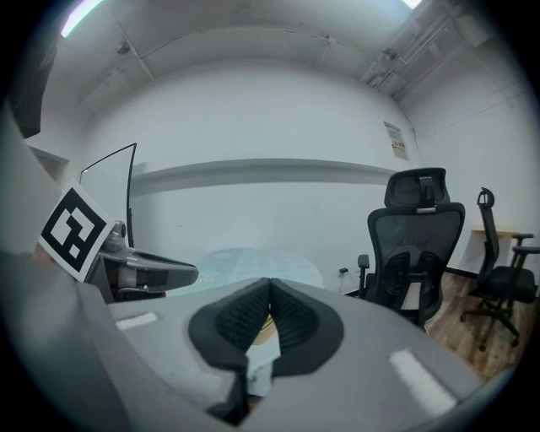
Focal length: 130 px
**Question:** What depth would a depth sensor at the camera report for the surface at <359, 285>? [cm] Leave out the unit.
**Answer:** 80.1

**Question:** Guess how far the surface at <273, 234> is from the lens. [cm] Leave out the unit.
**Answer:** 114.1

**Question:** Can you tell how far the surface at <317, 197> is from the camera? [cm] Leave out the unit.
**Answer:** 120.0

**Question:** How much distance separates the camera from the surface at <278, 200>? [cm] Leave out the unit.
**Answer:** 115.6

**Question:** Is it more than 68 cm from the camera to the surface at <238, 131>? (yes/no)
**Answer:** Yes

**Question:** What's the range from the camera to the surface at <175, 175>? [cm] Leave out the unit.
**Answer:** 104.3

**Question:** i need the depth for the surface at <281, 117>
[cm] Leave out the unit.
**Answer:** 102.9

